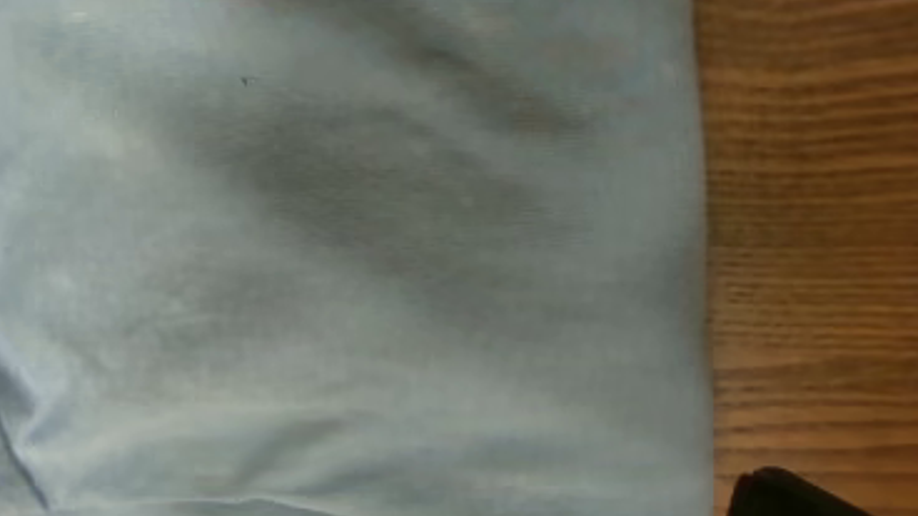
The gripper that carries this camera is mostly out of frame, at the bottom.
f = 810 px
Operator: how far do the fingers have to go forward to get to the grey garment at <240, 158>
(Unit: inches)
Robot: 4.5 in along the approach axis.
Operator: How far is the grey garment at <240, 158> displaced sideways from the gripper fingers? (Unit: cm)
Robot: 2.7 cm left.
